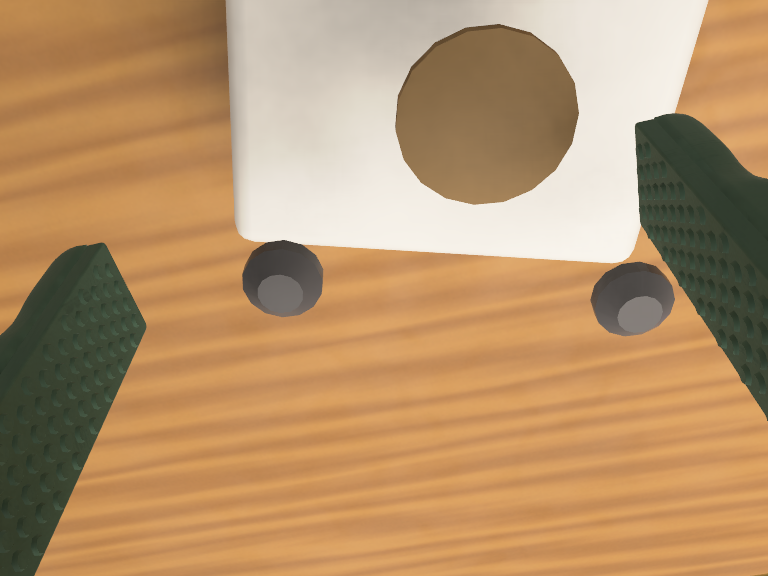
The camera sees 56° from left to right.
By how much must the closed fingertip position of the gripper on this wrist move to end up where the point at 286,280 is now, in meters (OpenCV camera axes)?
(-0.018, 0.009, 0.011)

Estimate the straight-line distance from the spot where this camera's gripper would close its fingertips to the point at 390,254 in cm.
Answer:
17.4

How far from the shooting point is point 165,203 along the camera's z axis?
305 millimetres

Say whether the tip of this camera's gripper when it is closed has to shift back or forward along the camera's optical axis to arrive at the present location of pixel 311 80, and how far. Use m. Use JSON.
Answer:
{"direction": "forward", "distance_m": 0.041}

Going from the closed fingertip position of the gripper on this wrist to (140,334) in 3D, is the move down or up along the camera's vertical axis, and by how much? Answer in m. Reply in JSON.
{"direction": "down", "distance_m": 0.021}

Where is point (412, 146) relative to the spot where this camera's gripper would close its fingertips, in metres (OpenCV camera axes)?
(0.008, -0.017, 0.000)

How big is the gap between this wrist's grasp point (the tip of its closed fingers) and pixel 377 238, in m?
0.07

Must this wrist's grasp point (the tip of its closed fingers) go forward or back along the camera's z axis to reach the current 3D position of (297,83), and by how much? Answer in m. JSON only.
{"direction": "forward", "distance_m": 0.042}

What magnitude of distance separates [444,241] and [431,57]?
8.3cm

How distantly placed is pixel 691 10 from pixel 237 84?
4.51 inches

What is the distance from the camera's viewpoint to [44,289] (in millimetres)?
132

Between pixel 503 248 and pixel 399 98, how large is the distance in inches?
3.32

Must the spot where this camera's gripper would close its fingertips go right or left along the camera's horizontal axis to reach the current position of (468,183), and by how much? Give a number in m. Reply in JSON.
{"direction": "right", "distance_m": 0.020}

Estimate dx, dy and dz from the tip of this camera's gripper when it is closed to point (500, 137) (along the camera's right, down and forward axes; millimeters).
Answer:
(25, -19, -3)

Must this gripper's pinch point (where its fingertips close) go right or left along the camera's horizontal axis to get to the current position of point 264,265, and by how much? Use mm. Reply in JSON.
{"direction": "left", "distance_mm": 23}

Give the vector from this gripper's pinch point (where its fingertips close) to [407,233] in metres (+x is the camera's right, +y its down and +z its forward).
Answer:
(0.009, -0.005, 0.066)

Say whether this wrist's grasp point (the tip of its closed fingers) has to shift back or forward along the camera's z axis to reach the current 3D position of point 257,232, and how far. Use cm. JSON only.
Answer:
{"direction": "forward", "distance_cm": 6.5}

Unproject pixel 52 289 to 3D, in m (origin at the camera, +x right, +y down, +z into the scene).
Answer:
(-0.060, 0.000, 0.132)

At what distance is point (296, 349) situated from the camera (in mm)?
347

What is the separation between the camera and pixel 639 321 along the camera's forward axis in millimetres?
164
